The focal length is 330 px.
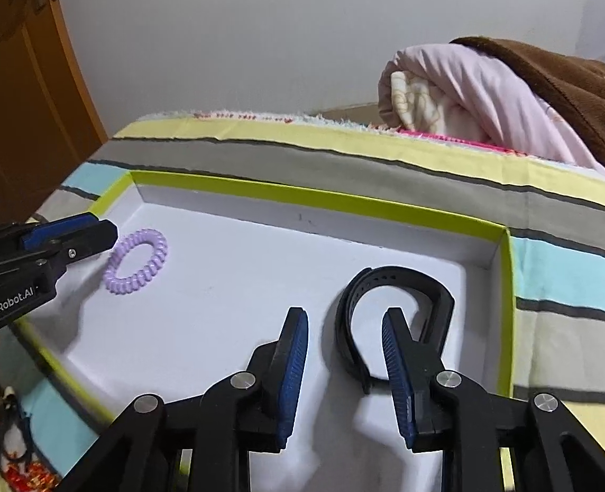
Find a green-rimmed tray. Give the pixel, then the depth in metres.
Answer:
(324,195), 0.183 metres

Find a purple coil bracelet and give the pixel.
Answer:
[137,260]

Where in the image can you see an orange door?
(1, 56)

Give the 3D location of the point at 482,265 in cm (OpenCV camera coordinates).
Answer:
(9.9, 1.2, 16.1)

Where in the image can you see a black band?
(401, 299)

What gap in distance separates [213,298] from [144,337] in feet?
0.163

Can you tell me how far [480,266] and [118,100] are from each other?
1.374 meters

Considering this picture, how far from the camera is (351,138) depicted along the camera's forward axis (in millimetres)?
267

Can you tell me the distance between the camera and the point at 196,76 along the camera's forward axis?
1.049 meters

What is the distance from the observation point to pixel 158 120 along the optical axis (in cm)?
37.6

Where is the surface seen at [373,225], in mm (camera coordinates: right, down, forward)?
(40, -12, 179)

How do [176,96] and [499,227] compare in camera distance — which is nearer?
[499,227]

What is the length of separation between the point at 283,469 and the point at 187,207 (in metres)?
0.189

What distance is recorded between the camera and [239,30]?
937 mm

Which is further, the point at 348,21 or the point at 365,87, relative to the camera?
the point at 365,87

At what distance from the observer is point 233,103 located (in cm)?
115.1

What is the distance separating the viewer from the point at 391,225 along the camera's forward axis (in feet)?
0.572

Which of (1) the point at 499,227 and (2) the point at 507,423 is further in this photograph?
(1) the point at 499,227

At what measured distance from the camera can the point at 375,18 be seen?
3.024 feet

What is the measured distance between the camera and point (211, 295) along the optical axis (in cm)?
18.4

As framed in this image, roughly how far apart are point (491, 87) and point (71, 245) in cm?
47.2
